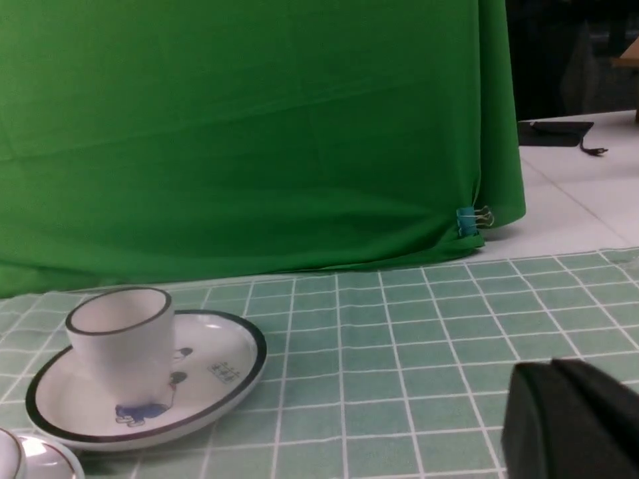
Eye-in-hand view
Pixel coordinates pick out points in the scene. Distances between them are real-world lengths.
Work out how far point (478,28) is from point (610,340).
Around 0.344 m
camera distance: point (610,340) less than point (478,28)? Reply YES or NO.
YES
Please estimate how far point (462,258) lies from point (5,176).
Around 0.523 m
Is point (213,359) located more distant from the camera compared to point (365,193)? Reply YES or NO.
NO
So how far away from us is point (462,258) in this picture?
Around 0.689 m
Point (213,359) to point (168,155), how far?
Around 0.257 m
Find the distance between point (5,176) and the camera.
Around 0.686 m
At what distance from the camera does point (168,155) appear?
Around 0.675 m
